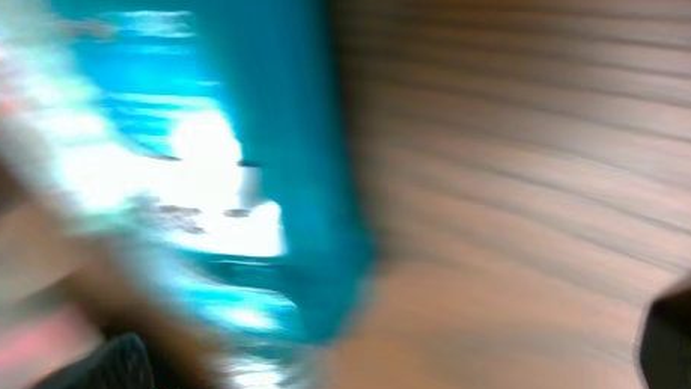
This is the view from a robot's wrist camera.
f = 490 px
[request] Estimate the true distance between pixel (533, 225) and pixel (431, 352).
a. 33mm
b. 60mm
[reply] b. 60mm
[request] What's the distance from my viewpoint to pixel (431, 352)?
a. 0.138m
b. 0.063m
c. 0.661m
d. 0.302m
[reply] a. 0.138m
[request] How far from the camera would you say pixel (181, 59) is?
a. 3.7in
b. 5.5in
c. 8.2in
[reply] a. 3.7in
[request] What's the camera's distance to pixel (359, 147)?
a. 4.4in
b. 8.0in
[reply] a. 4.4in
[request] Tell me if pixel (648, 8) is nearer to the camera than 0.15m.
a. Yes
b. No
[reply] a. Yes
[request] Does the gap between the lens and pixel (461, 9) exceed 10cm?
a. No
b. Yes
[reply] a. No
